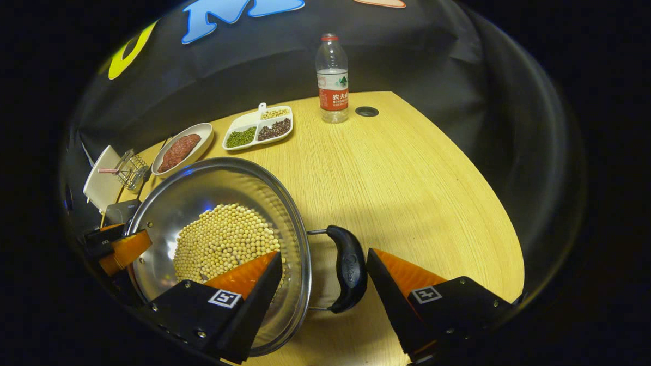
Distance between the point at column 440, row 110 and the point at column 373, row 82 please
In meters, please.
0.262 meters
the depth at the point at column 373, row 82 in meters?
0.444 meters
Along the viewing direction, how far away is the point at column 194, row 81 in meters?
0.312 meters
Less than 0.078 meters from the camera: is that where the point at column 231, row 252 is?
No
